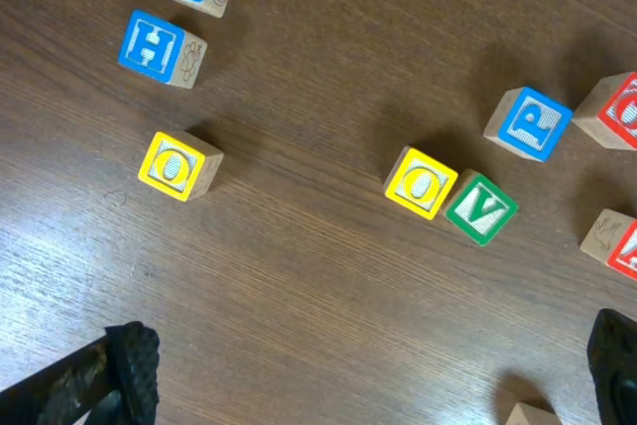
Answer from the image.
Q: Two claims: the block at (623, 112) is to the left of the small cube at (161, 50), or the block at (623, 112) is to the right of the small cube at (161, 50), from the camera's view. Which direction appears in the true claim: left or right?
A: right
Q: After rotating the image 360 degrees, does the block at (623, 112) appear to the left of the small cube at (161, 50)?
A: no
